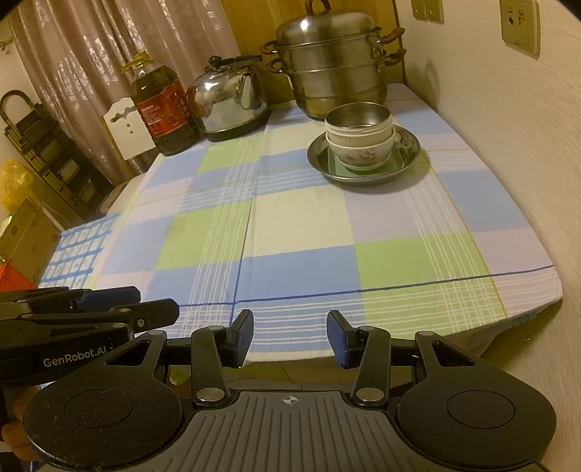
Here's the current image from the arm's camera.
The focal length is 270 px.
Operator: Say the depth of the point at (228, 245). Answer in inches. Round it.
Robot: 18
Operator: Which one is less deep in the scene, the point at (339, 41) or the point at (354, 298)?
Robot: point at (354, 298)
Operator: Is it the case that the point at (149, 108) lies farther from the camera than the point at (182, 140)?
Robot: No.
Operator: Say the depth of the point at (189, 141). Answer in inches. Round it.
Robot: 30
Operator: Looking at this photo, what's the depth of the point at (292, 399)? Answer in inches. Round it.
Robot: 2
